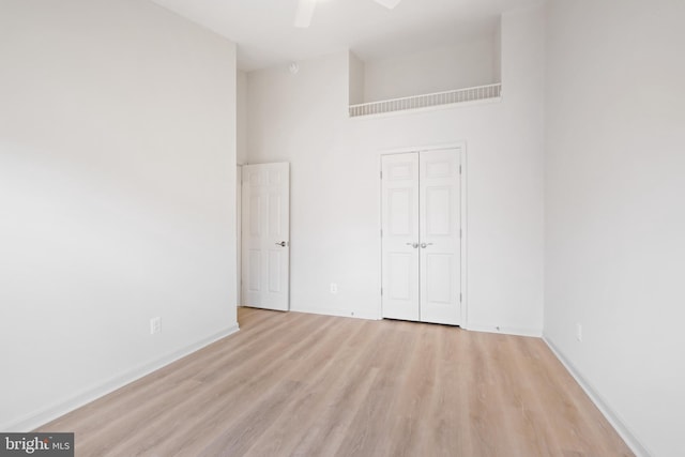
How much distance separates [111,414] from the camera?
2.17m

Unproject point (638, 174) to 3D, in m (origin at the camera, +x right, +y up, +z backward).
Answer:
(1.61, 0.29, -1.79)

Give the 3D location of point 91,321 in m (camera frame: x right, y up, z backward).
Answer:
(-1.83, -0.68, -2.38)

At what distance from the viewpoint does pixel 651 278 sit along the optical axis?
168 cm

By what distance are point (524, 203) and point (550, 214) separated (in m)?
0.31

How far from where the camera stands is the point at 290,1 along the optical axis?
10.4 feet

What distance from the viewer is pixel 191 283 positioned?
3256mm

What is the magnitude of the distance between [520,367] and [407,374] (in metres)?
1.00

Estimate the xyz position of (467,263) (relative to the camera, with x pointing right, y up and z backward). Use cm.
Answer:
(144, -41, -379)

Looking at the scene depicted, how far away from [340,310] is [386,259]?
94 cm

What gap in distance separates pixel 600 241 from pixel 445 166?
1920mm

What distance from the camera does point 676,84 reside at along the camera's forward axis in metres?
1.51

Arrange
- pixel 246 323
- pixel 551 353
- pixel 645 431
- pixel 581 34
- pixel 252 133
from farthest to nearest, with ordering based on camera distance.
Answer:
pixel 252 133 > pixel 246 323 > pixel 551 353 > pixel 581 34 > pixel 645 431

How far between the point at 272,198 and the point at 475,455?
12.3 feet

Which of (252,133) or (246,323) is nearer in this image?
(246,323)

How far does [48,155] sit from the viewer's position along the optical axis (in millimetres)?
2143

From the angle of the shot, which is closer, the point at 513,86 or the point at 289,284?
the point at 513,86

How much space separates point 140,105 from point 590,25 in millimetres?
3559

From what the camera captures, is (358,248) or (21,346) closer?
(21,346)

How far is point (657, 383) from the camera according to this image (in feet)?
5.28

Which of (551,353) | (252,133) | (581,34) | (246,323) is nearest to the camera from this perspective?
(581,34)

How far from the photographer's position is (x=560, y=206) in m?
3.03

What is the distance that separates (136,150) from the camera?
273 cm
